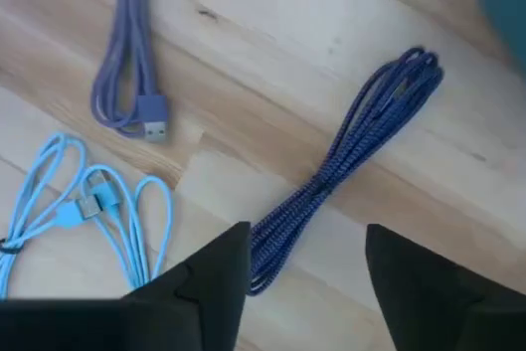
Operator: Moving the plug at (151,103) the least distance sideways to touch a side border, which border, left or right, would it touch?
Robot: left
Operator: If this photo were printed and then turned round through a full circle, which side would the plug be on, right or left?
Robot: left
